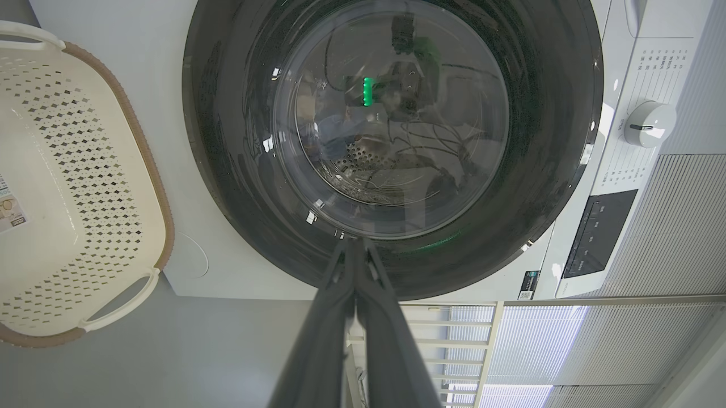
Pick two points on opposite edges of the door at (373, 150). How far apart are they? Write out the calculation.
True size ≈ 44.5 cm
Edges: (193, 150), (582, 150)
Apparent size = 582 − 193 = 389 px
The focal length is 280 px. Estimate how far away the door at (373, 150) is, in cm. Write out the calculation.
Depth = focal length × true size ÷ apparent size = 280 × 44.5 ÷ 389 = 32.0 cm
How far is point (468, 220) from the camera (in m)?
0.362
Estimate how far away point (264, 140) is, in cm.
34.0
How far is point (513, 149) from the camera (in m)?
0.321
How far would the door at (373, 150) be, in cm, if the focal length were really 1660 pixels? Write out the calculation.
Depth = focal length × true size ÷ apparent size = 1660 × 44.5 ÷ 389 = 189.9 cm
